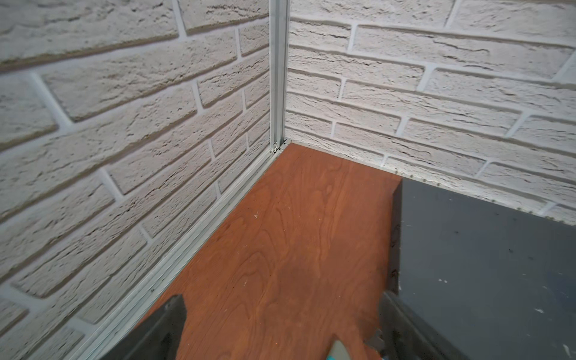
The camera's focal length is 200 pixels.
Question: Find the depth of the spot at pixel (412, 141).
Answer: The distance from the camera to the spot at pixel (412, 141) is 45.4 cm.

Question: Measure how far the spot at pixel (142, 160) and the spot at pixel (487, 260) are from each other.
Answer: Taking depth into account, the spot at pixel (142, 160) and the spot at pixel (487, 260) are 48.5 cm apart.

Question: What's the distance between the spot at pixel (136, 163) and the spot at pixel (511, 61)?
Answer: The segment joining the spot at pixel (136, 163) and the spot at pixel (511, 61) has a length of 57.4 cm.

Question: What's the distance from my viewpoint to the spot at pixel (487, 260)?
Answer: The z-distance from the camera to the spot at pixel (487, 260) is 28.1 cm.

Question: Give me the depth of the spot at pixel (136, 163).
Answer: The estimated depth of the spot at pixel (136, 163) from the camera is 25.6 cm.

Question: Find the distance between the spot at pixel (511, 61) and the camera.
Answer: The distance between the lens and the spot at pixel (511, 61) is 32.0 cm.

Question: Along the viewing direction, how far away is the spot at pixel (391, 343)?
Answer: Looking through the camera, the spot at pixel (391, 343) is about 8.4 cm away.

